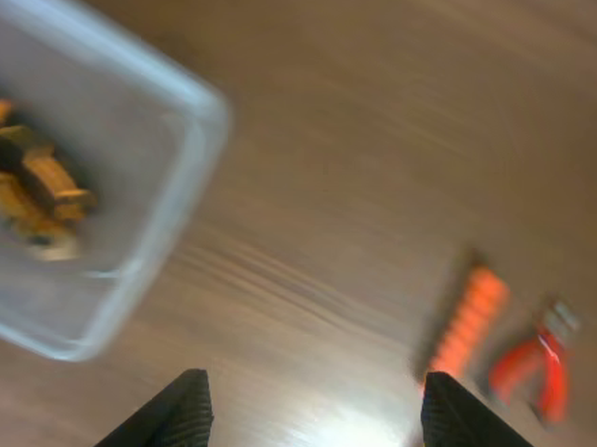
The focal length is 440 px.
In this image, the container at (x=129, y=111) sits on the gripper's left.
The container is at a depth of 35cm.
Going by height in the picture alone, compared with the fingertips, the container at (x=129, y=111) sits higher.
